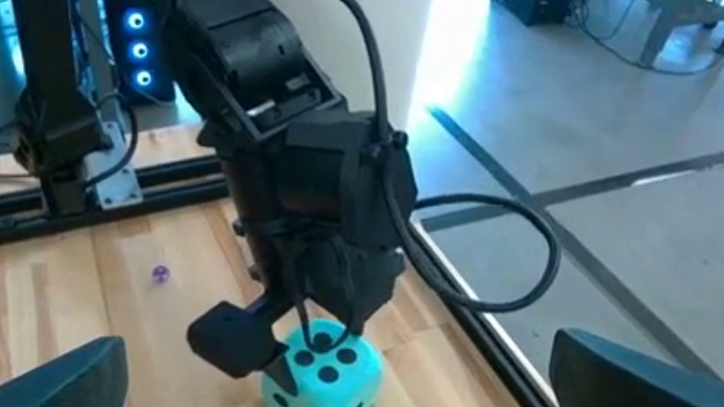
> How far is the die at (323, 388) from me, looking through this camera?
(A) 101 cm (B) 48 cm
(B)
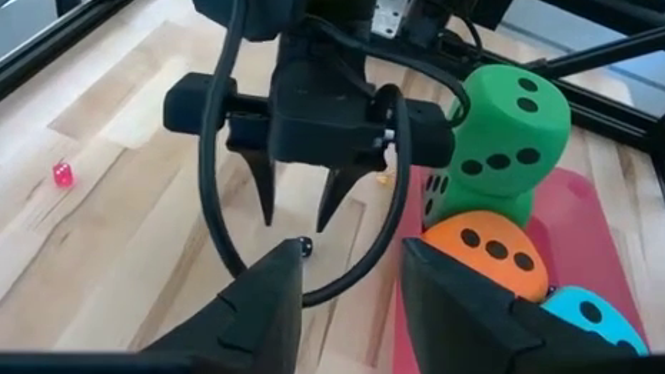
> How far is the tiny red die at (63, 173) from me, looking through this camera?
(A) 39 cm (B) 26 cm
(A)
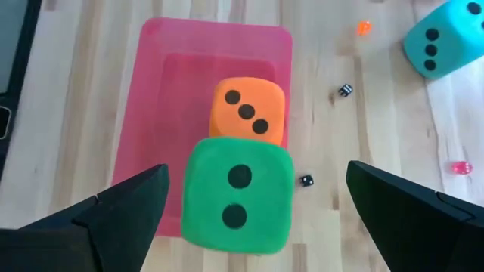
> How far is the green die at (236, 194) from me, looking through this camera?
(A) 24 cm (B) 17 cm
(B)
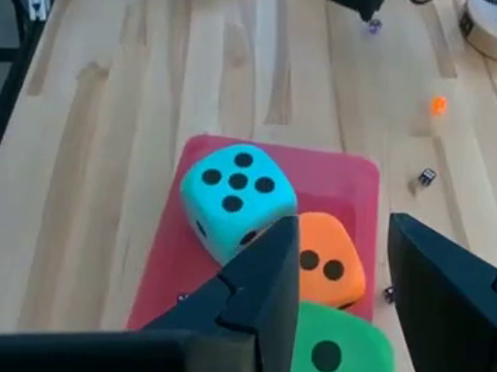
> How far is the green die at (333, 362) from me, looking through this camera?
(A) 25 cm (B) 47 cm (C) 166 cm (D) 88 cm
(A)
